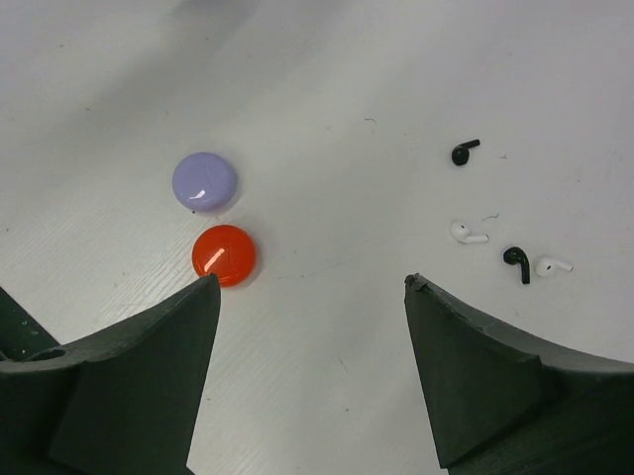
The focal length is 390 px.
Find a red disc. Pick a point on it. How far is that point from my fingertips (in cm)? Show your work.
Where the fingertips would meet: at (312, 282), depth: about 14.9 cm
Red disc: at (225, 252), depth: about 29.3 cm
Forward = object depth - fingertip depth = 29.3 - 14.9 = 14.4 cm
Right of the fingertips: about -6.8 cm
Down from the fingertips: about -0.6 cm
Total distance = sqrt(forward^2 + right^2 + down^2) = sqrt(14.4^2 + (-6.8)^2 + (-0.6)^2) = 15.9 cm
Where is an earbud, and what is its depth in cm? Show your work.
Position in the image: (461, 233)
Edge pixels: (450, 227), (482, 243)
Span in the image = sqrt((482 - 450)^2 + (243 - 227)^2) = 36 px
Actual span: about 3.0 cm
Depth = focal length * actual span / span in the image = 390 * 3.0 / 36 = 32.5 cm
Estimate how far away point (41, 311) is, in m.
0.30
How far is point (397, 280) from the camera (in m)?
0.32
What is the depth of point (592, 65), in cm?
37.0
